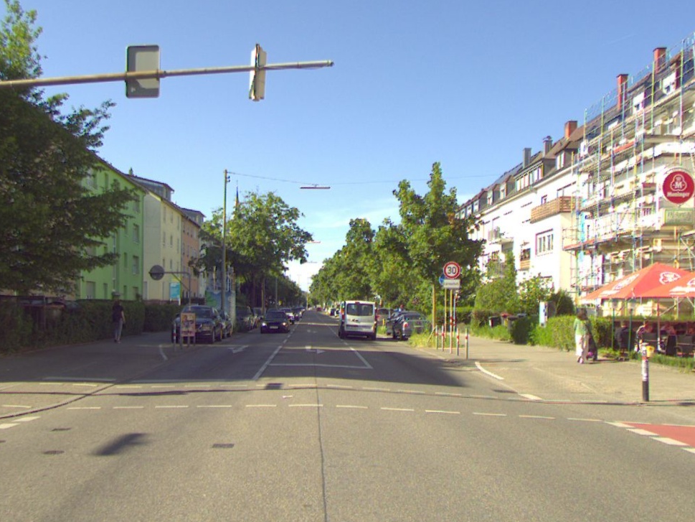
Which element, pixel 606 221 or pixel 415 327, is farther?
pixel 606 221

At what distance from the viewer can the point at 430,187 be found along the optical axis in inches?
1279

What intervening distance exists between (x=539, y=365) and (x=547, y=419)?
10.5 m

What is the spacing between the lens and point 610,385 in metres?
15.8

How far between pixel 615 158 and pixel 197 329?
2248 centimetres

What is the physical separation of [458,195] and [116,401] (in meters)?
21.8

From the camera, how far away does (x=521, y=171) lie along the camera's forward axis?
63053mm

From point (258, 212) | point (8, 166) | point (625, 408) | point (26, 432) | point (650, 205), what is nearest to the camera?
point (26, 432)

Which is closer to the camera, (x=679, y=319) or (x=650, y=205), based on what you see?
(x=679, y=319)

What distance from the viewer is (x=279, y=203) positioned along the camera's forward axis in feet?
193

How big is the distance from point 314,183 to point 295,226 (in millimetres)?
20619

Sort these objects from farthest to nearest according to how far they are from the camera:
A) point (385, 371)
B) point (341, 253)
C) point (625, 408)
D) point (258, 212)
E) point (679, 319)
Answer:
point (341, 253) → point (258, 212) → point (679, 319) → point (385, 371) → point (625, 408)

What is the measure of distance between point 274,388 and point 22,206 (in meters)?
9.52

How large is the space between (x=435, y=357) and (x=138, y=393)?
40.9 ft

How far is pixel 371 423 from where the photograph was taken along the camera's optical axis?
9.09 meters

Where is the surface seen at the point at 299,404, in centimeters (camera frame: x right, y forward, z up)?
(-73, 1064, -209)

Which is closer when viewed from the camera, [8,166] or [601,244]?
[8,166]

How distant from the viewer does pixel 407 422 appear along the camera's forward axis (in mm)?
9304

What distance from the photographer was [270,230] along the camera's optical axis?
190 ft

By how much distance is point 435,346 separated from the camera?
95.2 ft

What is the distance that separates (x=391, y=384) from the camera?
14455 mm

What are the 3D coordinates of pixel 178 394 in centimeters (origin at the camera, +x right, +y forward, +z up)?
(-294, 1206, -224)

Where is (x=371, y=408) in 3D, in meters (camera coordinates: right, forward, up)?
(0.33, 10.60, -2.10)
